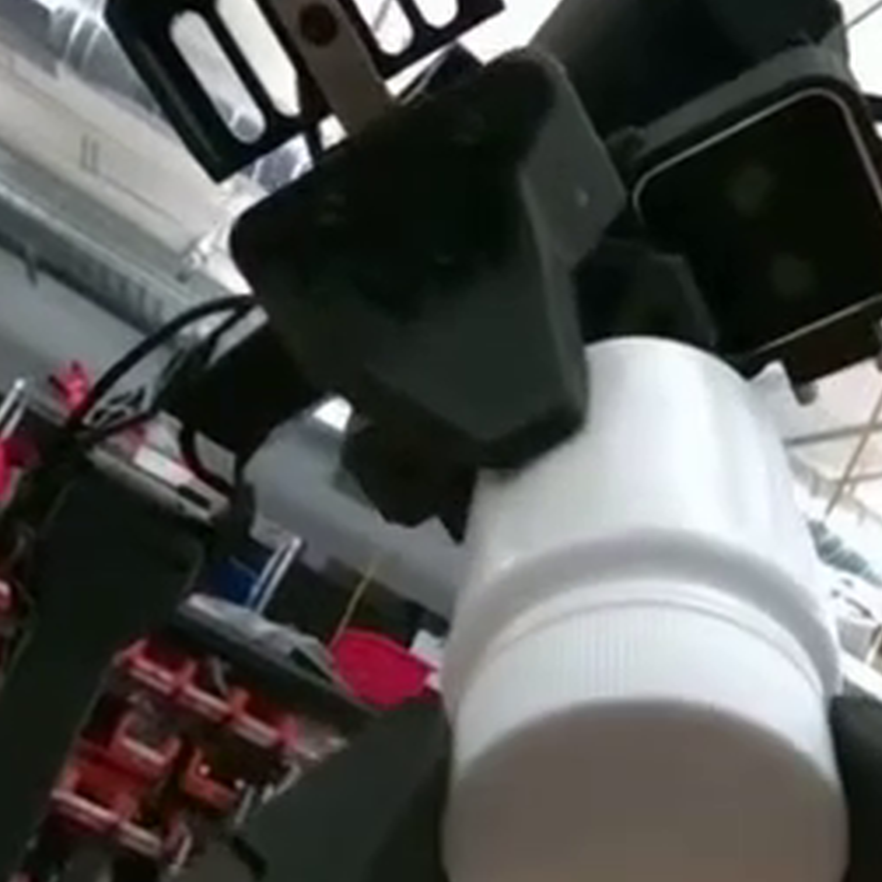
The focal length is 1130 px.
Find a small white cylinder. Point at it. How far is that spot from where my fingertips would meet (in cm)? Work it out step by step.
Where the fingertips would meet: at (628, 742), depth: about 10.9 cm
Small white cylinder: at (642, 663), depth: about 9.2 cm
Forward = object depth - fingertip depth = 9.2 - 10.9 = -1.7 cm
Right of the fingertips: about 0.0 cm
Down from the fingertips: about -0.9 cm
Distance = sqrt(forward^2 + right^2 + down^2) = sqrt((-1.7)^2 + 0.0^2 + (-0.9)^2) = 1.9 cm
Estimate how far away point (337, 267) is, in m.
0.18
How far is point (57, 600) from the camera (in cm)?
49.3
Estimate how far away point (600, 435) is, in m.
0.12
